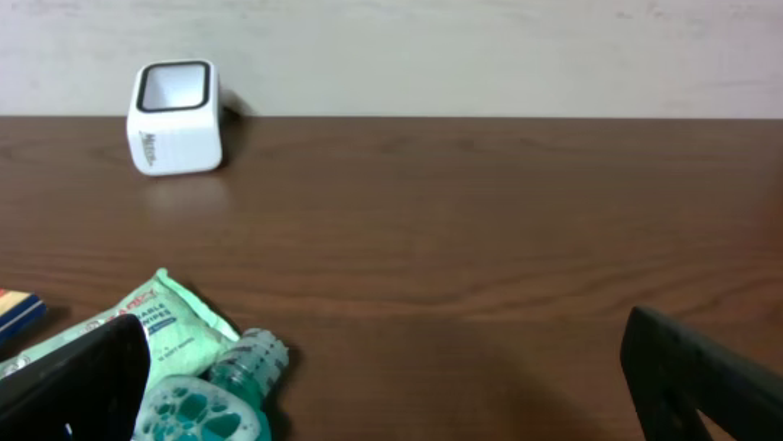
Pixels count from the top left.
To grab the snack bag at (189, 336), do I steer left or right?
left
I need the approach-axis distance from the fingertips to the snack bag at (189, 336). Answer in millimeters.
139 mm
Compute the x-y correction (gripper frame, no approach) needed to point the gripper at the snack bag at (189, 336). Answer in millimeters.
110 mm to the left, then 123 mm down
